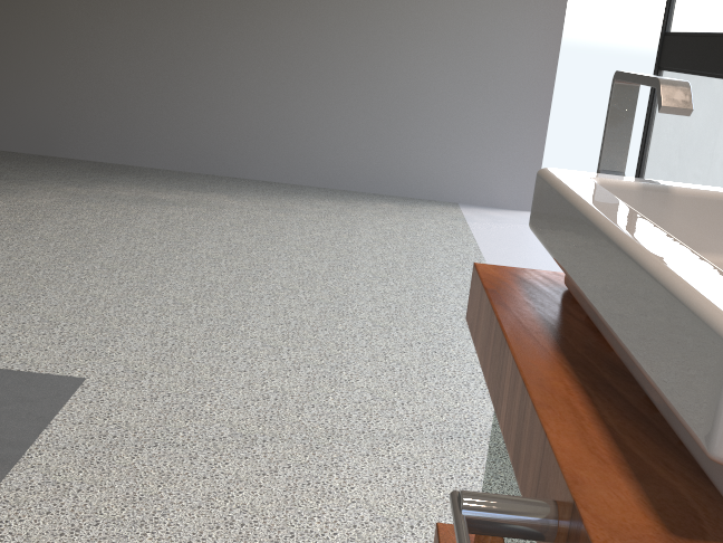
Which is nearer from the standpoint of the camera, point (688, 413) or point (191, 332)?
point (688, 413)

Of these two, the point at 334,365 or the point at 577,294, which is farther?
the point at 334,365

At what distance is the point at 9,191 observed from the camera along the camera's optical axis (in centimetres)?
502

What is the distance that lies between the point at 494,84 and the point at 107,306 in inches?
137

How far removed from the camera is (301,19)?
6.02 meters

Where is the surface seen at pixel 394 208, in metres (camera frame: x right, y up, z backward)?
(0.19, 0.37, -5.82)

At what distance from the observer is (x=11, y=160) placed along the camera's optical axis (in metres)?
5.92

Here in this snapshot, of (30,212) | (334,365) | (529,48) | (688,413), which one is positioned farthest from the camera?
(529,48)

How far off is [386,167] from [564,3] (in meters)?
1.46

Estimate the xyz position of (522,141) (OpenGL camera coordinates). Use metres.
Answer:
(1.01, 0.81, -6.17)

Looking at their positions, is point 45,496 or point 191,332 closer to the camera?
point 45,496

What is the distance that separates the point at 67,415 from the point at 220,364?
57 cm

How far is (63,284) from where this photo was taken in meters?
3.54

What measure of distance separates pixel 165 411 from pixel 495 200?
405cm

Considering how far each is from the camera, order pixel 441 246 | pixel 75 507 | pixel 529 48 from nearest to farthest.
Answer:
pixel 75 507 → pixel 441 246 → pixel 529 48

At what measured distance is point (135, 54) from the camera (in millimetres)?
6077

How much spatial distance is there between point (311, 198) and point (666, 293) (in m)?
5.16

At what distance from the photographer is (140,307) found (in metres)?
3.37

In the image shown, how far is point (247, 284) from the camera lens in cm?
382

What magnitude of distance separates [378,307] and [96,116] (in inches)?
126

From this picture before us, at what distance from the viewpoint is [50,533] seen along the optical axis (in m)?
1.91

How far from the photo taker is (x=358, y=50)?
6.06 metres

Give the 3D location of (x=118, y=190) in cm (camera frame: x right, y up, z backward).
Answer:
(-132, 44, -538)
